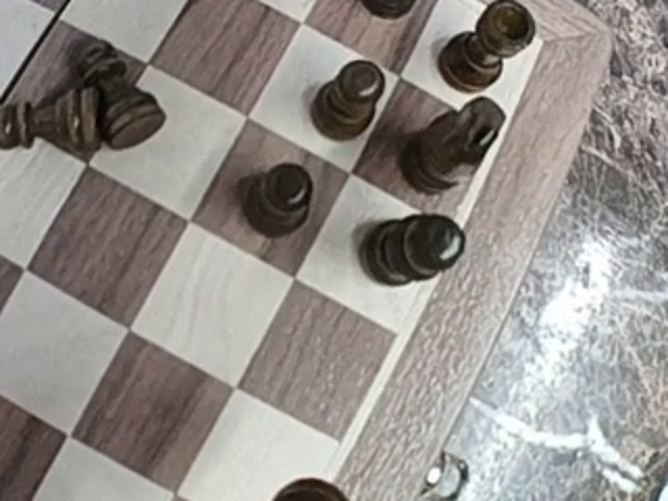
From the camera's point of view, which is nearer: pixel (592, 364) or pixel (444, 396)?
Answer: Pixel (444, 396).
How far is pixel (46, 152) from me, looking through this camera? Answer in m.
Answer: 0.17 m.
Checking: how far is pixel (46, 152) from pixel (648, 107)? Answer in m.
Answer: 0.19 m.
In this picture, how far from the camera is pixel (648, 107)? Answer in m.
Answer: 0.23 m.
